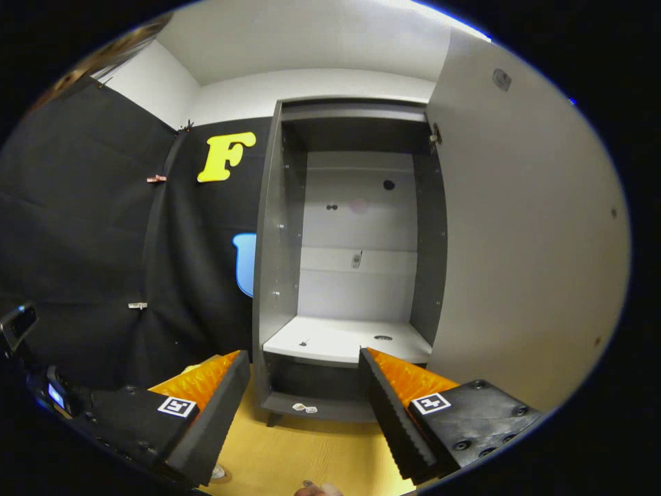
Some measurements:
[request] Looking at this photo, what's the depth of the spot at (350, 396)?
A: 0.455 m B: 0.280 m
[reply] A
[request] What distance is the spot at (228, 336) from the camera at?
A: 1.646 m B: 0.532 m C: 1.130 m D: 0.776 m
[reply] D
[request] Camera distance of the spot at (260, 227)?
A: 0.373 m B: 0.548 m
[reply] A
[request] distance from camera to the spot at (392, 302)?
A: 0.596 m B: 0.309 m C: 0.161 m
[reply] A
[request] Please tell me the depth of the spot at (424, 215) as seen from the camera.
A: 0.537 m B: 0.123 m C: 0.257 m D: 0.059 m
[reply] A
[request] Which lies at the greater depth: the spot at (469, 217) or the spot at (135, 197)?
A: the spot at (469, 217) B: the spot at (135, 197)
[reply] B
